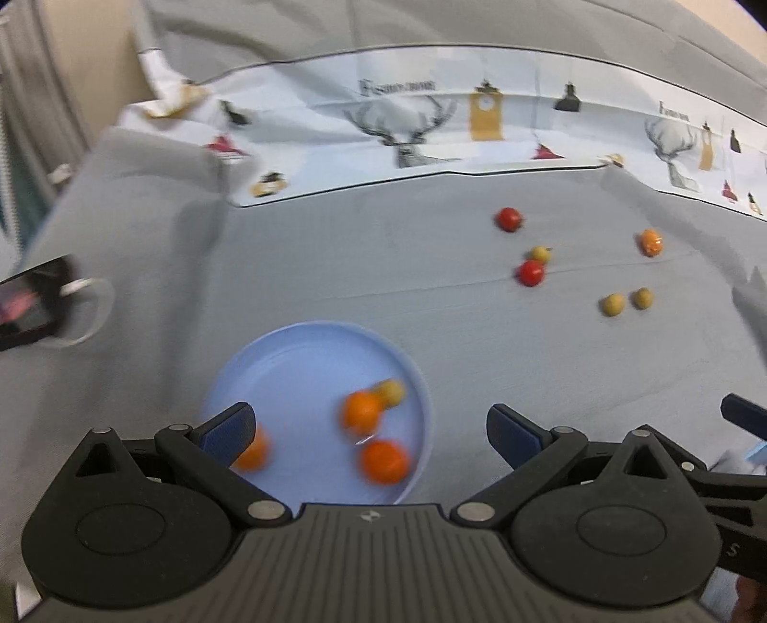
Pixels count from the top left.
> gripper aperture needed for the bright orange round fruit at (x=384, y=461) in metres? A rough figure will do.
0.04m
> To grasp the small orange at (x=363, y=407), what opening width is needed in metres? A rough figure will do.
0.03m
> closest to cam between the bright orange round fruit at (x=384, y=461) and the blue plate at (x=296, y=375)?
the bright orange round fruit
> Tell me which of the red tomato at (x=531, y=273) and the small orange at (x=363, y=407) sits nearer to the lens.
the small orange
